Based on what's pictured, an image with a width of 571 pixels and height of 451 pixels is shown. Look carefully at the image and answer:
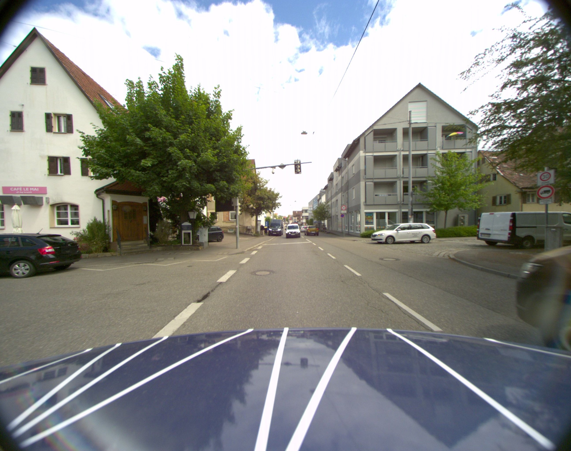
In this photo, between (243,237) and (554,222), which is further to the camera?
(243,237)

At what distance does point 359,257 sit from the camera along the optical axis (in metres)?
9.74

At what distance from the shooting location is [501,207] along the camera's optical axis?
19174 millimetres

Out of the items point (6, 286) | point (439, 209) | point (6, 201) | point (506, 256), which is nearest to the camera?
point (6, 286)

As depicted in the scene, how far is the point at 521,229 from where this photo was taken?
10.2 m

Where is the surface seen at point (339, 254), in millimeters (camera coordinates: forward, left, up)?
(11087, -2945, -1466)

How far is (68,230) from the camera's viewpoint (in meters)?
11.9

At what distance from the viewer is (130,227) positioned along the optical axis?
479 inches

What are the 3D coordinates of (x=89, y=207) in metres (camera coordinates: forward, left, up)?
(12.02, 11.80, 1.24)

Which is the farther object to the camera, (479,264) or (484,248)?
(484,248)

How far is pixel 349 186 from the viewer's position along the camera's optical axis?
27799mm

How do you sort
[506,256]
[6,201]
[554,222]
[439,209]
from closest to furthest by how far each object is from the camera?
[506,256]
[554,222]
[6,201]
[439,209]

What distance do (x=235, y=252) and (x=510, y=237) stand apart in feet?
48.8

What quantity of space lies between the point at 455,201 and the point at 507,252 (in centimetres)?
977

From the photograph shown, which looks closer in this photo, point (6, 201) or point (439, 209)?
point (6, 201)

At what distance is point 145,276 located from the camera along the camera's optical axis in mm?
7069

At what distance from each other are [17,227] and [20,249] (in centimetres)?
552

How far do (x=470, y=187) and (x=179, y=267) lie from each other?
23.4 meters

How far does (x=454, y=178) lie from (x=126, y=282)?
2476 cm

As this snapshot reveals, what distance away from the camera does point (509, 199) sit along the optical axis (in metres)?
18.4

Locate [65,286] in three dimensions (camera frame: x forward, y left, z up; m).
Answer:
(5.94, 6.55, -1.73)

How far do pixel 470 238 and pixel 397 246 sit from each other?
383 inches

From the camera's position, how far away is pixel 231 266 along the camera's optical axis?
28.2 ft
